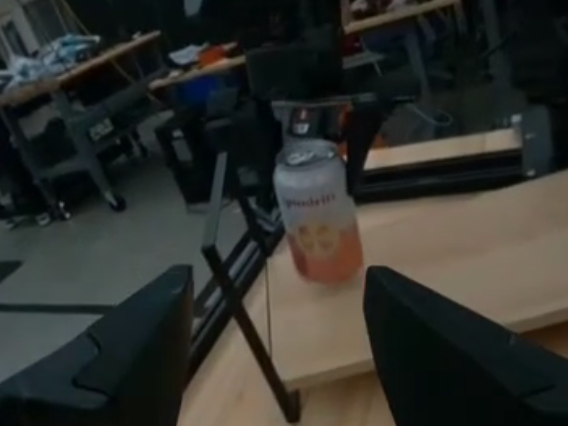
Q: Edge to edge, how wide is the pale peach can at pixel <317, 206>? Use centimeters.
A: 6.1 cm
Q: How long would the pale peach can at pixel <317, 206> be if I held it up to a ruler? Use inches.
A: 5.3 in
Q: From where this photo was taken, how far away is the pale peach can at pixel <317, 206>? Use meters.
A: 0.440 m
